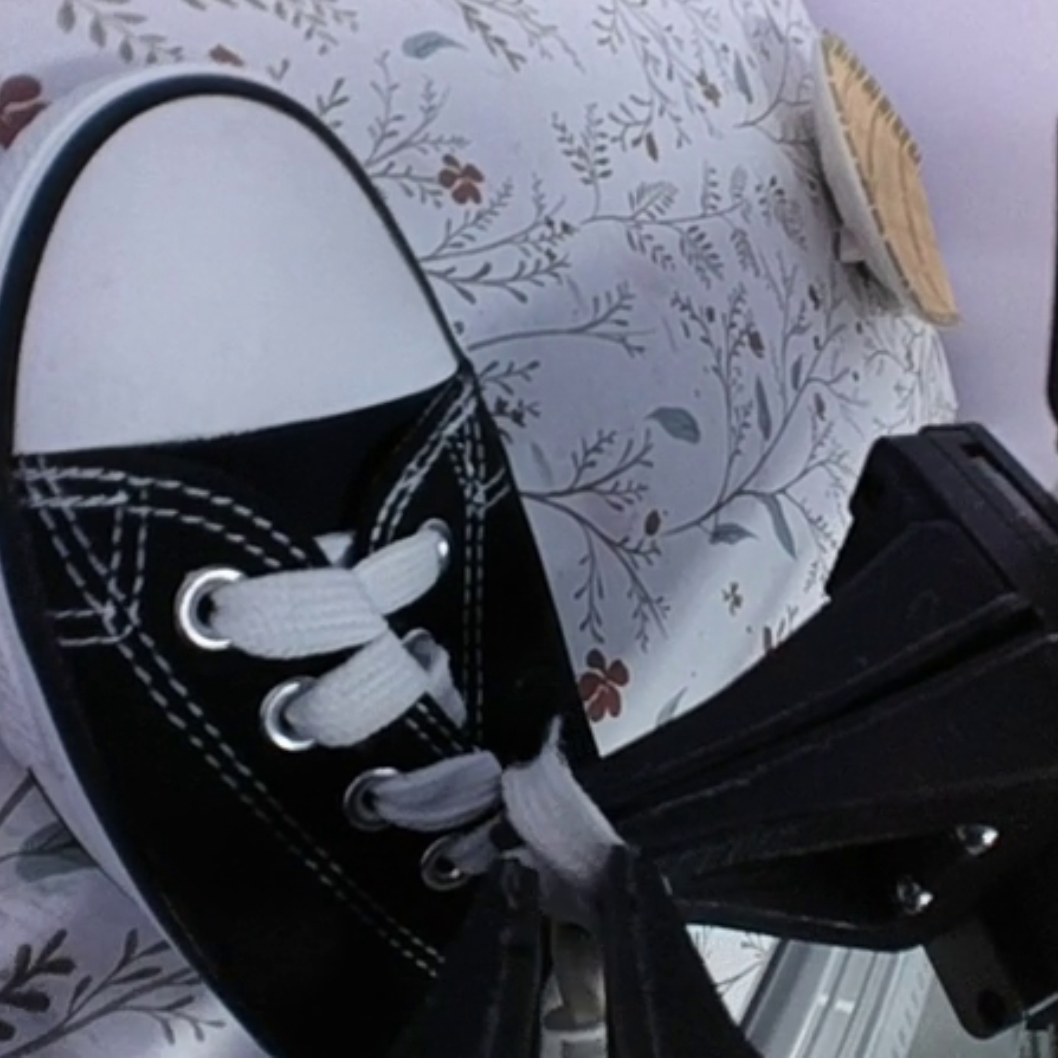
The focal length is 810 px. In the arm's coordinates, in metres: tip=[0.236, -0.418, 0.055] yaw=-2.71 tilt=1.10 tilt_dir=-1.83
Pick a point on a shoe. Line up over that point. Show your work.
Shoe: at (249, 583)
Going straight down, the gripper lands at: (343, 843)
Offset right in the image ≈ -0.042 m
Offset up in the image ≈ 0.035 m
Image right, in the arm's axes = (cos(yaw), sin(yaw)) = (cos(-2.71), sin(-2.71)) = (-0.908, -0.418)
Image up, in the arm's axes = (-sin(yaw), cos(yaw)) = (0.418, -0.908)
Move = offset right × image right + offset up × image up = -0.042 × (-0.908, -0.418) + 0.035 × (0.418, -0.908) = (0.053, -0.014) m
Goal = tip + move = (0.236, -0.418) + (0.053, -0.014) = (0.289, -0.432) m
Distance to move = √(0.053² + (-0.014)²) = 0.055 m
Lined up already (within 0.02 m)? 0.055 ≥ 0.02, so no
